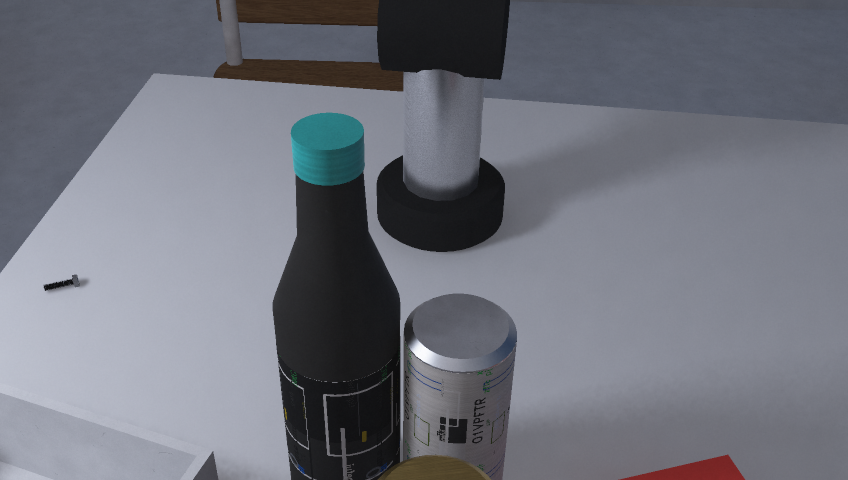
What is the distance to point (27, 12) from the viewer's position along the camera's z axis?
2.908 meters

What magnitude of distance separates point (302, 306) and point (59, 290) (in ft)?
1.036

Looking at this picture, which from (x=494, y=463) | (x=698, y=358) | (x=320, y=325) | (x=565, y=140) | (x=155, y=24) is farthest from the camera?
(x=155, y=24)

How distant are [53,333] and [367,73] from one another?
1.078m

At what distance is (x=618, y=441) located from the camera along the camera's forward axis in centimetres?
55.6

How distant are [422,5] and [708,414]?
0.313 m

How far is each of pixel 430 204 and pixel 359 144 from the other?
1.011ft

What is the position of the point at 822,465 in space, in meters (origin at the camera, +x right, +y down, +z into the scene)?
(0.232, 0.131, 0.544)

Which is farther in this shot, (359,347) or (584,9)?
(584,9)

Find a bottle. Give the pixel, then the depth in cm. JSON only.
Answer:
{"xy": [336, 316], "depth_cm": 41.2}

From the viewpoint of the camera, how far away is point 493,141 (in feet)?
2.711

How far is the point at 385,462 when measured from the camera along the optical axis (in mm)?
481

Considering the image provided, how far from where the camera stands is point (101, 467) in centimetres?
49.5

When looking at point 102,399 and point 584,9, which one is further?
point 584,9

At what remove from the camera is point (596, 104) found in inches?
98.37

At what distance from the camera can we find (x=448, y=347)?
423 mm

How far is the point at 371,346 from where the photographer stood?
42.5 cm

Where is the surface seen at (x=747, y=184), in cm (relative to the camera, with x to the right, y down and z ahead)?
(26.9, -4.6, 77.8)
